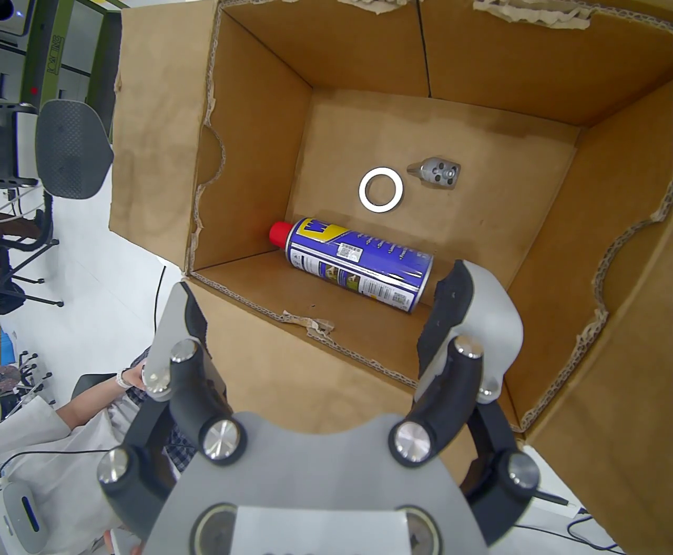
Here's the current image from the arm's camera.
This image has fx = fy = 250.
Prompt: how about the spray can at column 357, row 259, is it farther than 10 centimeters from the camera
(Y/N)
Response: Y

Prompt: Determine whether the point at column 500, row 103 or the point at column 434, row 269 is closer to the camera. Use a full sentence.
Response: When the point at column 500, row 103 and the point at column 434, row 269 are compared by distance to the camera, the closer is the point at column 500, row 103.

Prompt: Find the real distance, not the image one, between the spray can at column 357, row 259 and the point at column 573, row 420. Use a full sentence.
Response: A string stretched from the spray can at column 357, row 259 to the point at column 573, row 420 would measure 19.6 centimeters.

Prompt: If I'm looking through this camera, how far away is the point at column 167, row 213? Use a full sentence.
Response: The scene depth at the point at column 167, row 213 is 23.9 centimeters.

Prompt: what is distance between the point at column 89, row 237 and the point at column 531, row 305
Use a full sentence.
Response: The distance separating the point at column 89, row 237 and the point at column 531, row 305 is roughly 231.6 centimeters.

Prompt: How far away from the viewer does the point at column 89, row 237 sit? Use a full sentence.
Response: The z-distance from the camera to the point at column 89, row 237 is 165.4 centimeters.

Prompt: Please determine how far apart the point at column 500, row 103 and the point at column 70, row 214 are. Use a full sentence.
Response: The straight-line distance between the point at column 500, row 103 and the point at column 70, row 214 is 250.2 centimeters.

